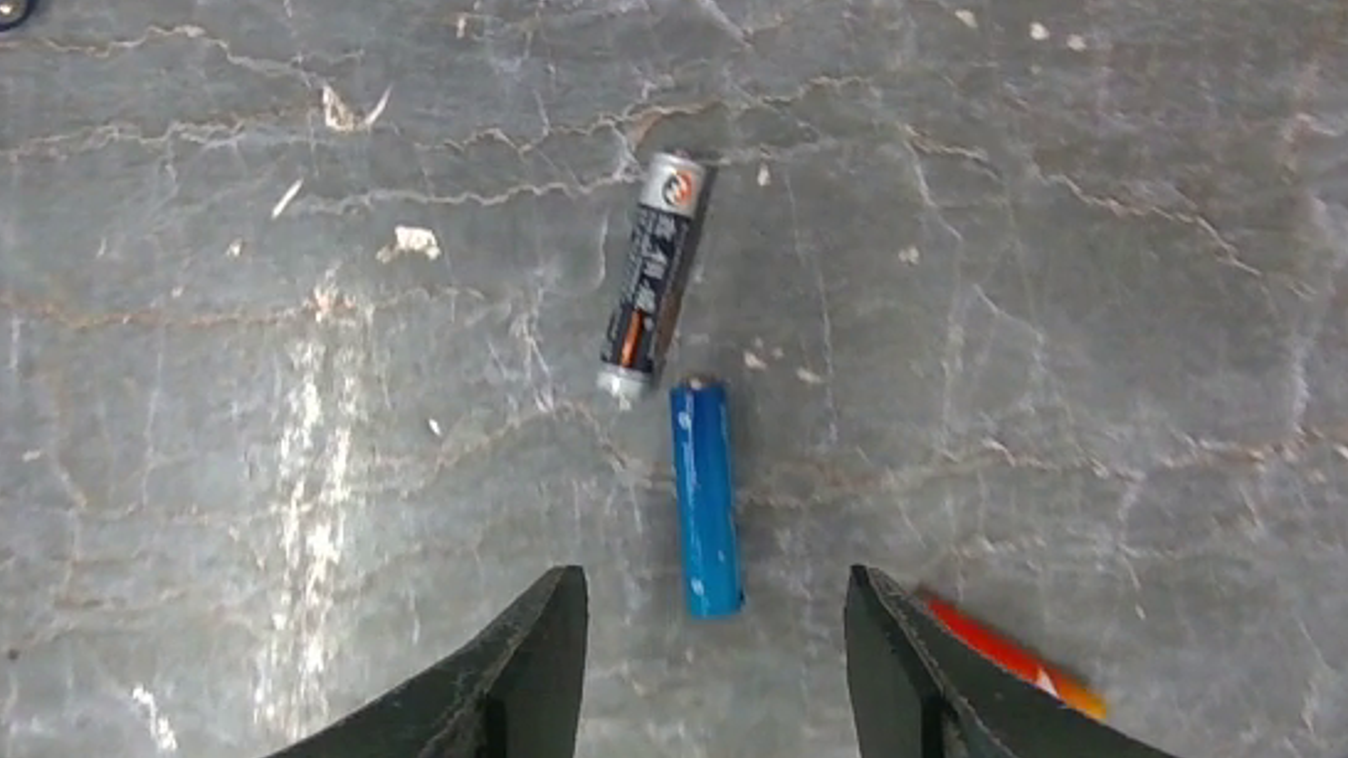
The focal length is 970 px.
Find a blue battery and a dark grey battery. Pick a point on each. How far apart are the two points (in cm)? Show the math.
Blue battery: at (709, 499), depth ≈ 17.4 cm
Dark grey battery: at (653, 277), depth ≈ 16.6 cm
Difference in the image plane ≈ 4.0 cm
Depth difference = 17.4 - 16.6 = 0.8 cm
Straight-line distance = √(difference in the image plane² + depth difference²) = √(4.0² + 0.8²) = 4.1 cm
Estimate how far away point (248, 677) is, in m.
0.184
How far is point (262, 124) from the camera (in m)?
0.166
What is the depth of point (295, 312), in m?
0.173
